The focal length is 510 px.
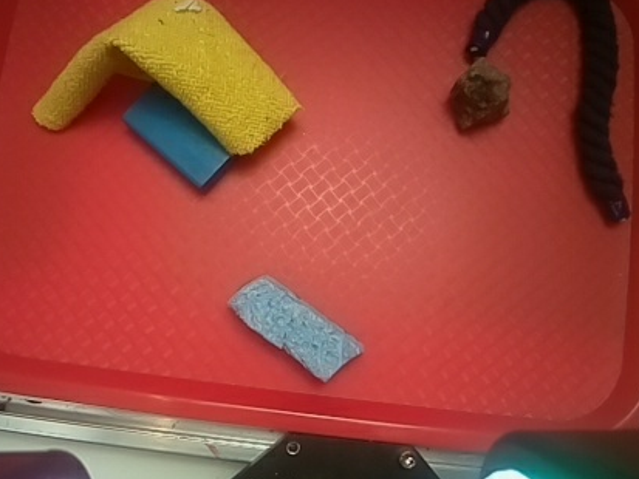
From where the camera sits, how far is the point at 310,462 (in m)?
0.245

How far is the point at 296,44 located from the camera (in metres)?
0.300

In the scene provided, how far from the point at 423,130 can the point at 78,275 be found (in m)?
0.209

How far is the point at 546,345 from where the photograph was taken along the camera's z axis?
0.277 m

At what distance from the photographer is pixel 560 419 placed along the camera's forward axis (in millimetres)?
270

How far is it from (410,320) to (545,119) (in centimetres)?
13.7

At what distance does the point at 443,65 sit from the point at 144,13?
0.164 meters

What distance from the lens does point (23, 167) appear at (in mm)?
281

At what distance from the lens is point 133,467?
25.6cm

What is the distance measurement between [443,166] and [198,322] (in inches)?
6.29

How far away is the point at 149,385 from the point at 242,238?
93 mm

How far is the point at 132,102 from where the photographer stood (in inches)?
11.40

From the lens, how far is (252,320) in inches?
10.15

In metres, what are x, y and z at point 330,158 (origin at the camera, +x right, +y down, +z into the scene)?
(0.006, -0.045, 0.291)

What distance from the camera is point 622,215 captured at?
0.286 meters

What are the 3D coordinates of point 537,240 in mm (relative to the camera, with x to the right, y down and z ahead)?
(119, 0, 287)

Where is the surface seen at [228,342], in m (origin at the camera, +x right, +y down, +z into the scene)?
(-0.049, 0.055, 0.270)
